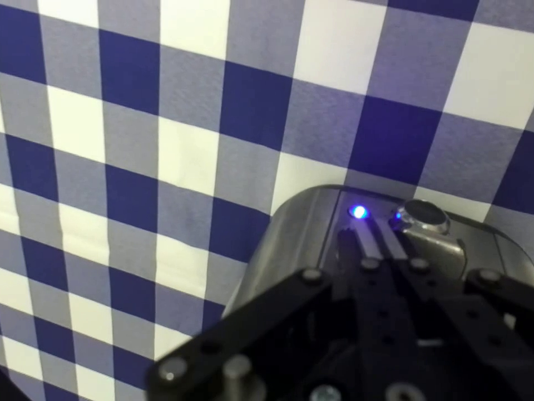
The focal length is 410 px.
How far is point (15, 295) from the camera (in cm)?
36.7
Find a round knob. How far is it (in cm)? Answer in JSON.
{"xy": [422, 215], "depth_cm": 18.8}
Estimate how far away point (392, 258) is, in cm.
13.8
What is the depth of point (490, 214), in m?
0.229
